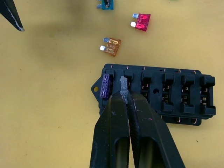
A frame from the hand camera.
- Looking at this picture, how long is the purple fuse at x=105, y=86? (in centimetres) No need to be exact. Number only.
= 2
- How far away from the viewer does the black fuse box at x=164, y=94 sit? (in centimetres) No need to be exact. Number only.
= 12
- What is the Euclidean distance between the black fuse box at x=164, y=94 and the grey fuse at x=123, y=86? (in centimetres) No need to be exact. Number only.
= 4
